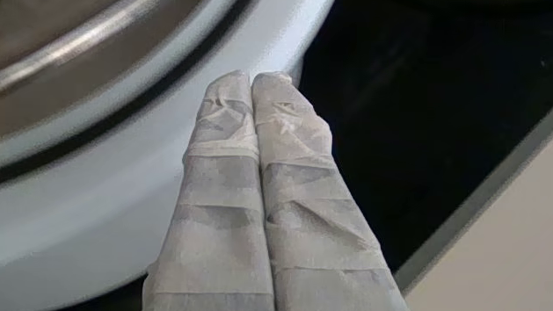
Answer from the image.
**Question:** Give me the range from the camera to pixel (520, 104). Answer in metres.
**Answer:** approx. 0.330 metres

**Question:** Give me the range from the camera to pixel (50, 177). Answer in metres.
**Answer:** approx. 0.156 metres

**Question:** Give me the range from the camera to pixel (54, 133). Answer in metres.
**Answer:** approx. 0.160 metres

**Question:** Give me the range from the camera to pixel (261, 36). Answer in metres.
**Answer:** approx. 0.181 metres

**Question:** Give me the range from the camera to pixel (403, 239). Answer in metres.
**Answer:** approx. 0.293 metres

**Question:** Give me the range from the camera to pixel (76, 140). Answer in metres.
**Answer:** approx. 0.160 metres

